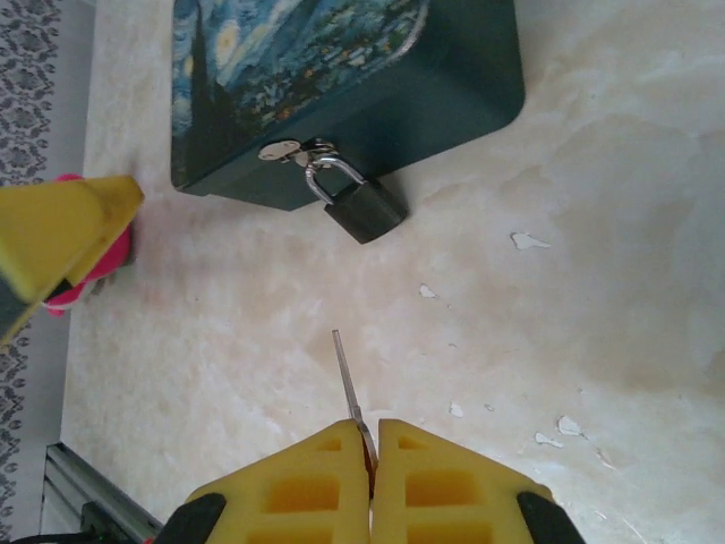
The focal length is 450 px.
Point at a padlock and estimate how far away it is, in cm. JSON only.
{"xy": [366, 210], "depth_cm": 21.3}
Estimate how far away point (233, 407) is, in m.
0.317
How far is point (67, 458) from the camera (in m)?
0.592
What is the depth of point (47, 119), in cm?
67.5
